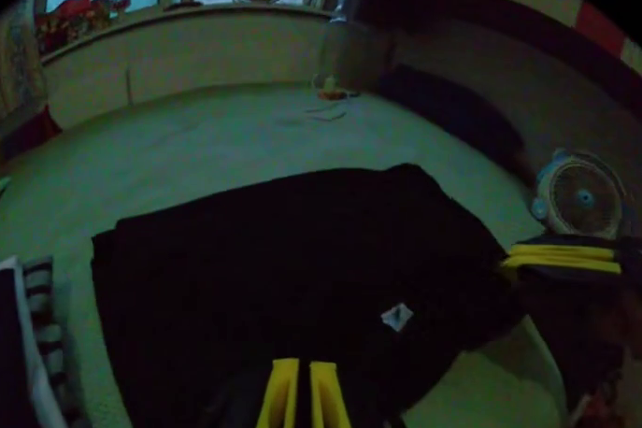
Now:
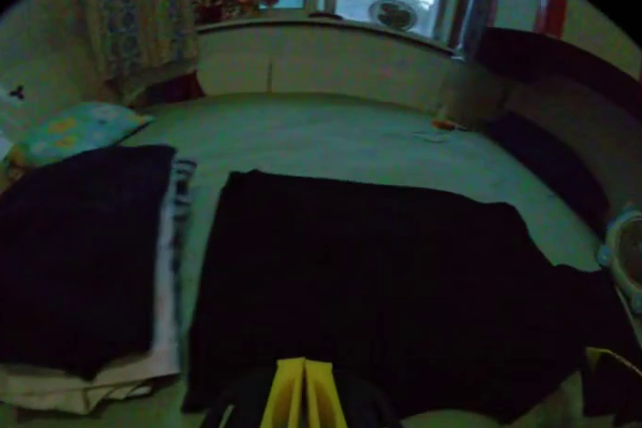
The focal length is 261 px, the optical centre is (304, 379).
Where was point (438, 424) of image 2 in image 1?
out of view
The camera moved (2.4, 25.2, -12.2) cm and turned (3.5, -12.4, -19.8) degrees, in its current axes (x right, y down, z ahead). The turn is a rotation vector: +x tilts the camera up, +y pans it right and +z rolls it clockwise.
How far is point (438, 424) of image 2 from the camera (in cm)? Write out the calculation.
In image 1: out of view, so can't triangulate
Estimated depth: about 43.2 cm
